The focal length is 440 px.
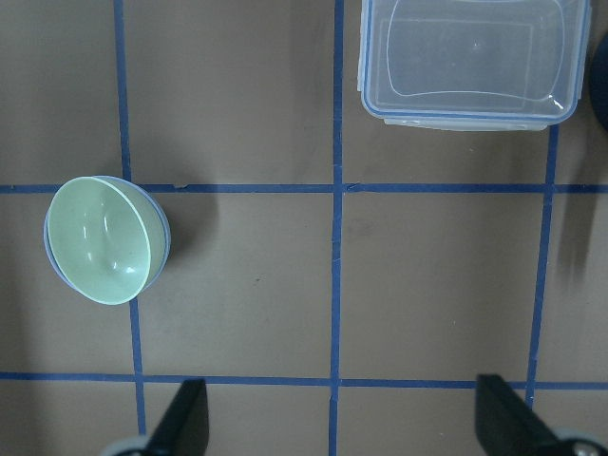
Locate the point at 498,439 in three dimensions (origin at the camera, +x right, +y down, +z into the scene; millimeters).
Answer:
(56, 61, 128)

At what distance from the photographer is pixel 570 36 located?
1.306 ft

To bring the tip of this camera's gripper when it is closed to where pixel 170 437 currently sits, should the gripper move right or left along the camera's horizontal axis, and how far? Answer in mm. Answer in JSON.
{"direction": "left", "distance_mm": 46}

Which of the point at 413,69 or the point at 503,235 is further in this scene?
the point at 503,235

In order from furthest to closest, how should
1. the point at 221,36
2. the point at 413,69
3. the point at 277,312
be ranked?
the point at 277,312, the point at 221,36, the point at 413,69

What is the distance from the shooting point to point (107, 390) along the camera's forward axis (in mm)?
556

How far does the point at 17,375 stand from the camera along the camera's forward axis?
557 mm

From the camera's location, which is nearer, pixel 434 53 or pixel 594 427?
pixel 434 53

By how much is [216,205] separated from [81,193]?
0.144 metres

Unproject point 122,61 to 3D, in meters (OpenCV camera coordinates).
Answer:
(-0.205, -0.188, 0.493)

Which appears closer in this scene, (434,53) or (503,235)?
(434,53)

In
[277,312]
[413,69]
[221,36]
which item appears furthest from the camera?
[277,312]

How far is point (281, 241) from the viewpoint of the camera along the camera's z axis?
51.7 cm

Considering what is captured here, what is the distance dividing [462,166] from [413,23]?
0.167m

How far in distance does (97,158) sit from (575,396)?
635 millimetres

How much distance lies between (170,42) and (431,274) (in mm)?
395

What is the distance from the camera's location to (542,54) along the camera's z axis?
41.0cm

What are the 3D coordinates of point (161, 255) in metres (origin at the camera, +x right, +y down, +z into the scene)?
(-0.158, 0.028, 0.484)

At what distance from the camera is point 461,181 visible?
0.497m

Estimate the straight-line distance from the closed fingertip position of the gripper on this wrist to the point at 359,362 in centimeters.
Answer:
39.4

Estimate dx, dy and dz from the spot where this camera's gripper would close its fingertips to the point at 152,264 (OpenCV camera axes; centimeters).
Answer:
(-17.3, -2.1, 30.3)

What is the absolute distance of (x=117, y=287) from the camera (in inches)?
20.03

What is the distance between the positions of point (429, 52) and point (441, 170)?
0.441 ft

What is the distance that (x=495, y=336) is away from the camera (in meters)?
0.523

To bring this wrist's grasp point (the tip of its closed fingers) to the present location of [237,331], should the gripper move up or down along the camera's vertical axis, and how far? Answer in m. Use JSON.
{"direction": "down", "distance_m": 0.066}

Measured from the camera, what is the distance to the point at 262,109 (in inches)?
19.46

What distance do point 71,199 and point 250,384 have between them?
0.980 ft
